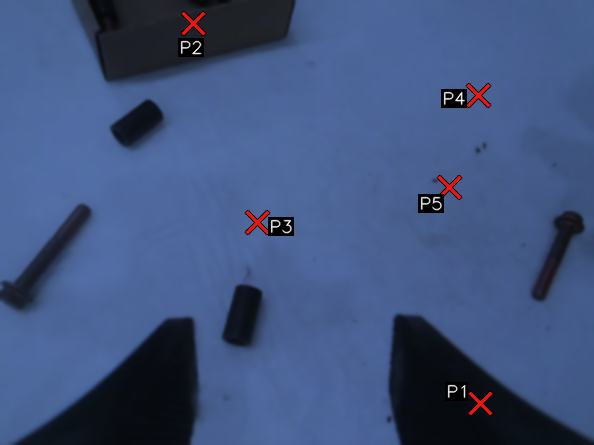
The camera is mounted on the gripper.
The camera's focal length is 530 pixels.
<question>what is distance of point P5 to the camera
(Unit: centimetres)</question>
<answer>40 centimetres.</answer>
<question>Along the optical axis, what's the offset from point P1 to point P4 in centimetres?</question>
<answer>37 centimetres.</answer>
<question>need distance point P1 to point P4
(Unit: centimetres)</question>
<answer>41 centimetres.</answer>
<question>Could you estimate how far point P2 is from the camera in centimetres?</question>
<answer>37 centimetres.</answer>
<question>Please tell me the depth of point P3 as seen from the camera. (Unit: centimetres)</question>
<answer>36 centimetres.</answer>
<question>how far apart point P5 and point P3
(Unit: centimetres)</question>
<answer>15 centimetres.</answer>
